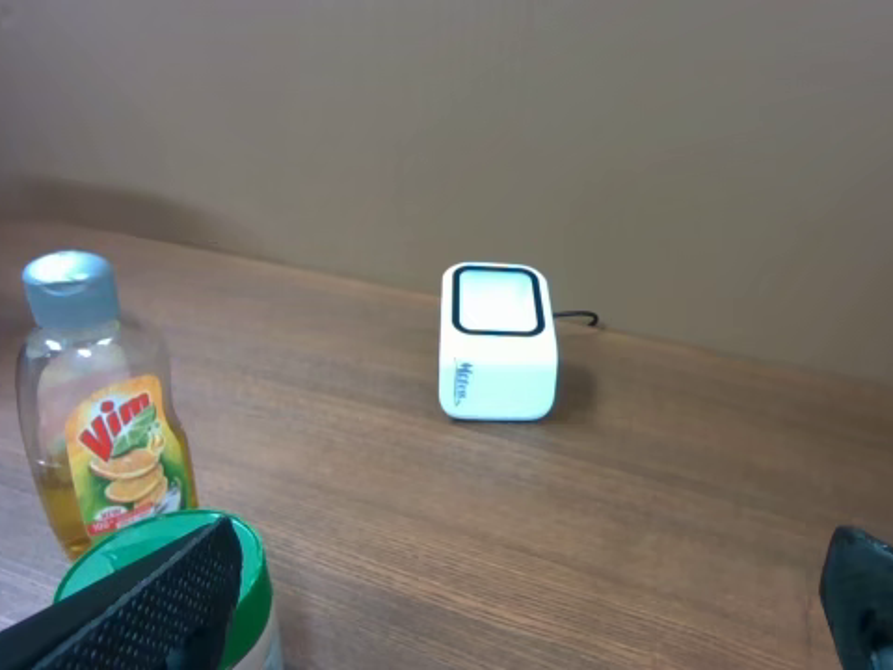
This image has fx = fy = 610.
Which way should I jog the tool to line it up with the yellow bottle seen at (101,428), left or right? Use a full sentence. The side of the gripper that the yellow bottle seen at (101,428) is on is the left.
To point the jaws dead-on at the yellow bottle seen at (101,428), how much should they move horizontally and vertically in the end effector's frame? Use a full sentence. To line the gripper up with the yellow bottle seen at (101,428) in its own frame, it should move 19.3 centimeters to the left and 7.9 centimeters down.
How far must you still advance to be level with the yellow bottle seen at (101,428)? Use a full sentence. To be level with the yellow bottle seen at (101,428), the gripper must still advance 15.2 centimeters.
